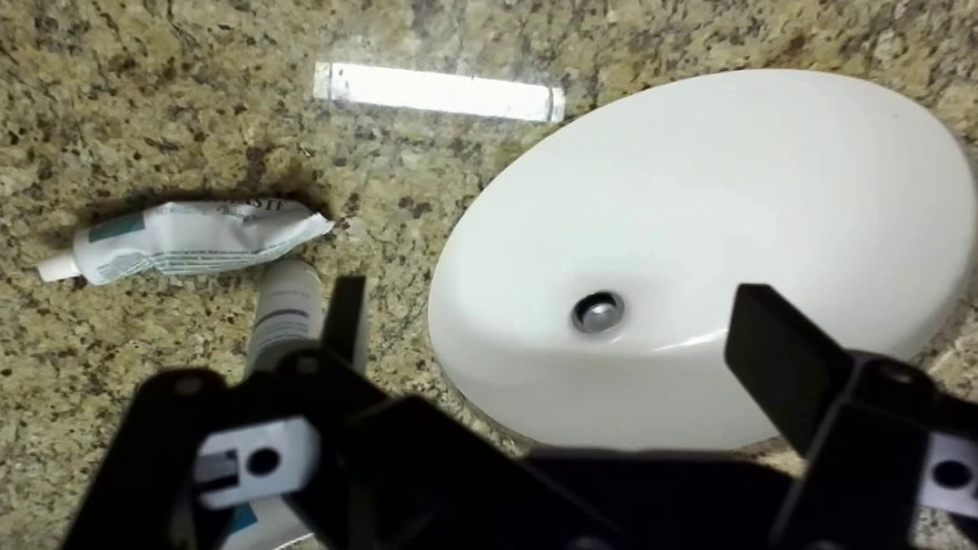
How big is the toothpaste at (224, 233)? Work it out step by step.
Actual size ~ 14.5 cm
Edge pixels: (72, 250), (332, 222)
Size in pixels = sqrt((332 - 72)**2 + (250 - 222)**2) = 262 px
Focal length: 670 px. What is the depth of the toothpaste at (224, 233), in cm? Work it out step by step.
Depth = focal length * actual size / size in pixels = 670 * 14.5 / 262 = 37.1 cm
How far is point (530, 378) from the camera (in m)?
0.505
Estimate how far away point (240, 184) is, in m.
0.396
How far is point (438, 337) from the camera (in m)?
0.470
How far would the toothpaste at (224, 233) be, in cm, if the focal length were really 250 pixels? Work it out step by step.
Depth = focal length * actual size / size in pixels = 250 * 14.5 / 262 = 13.8 cm
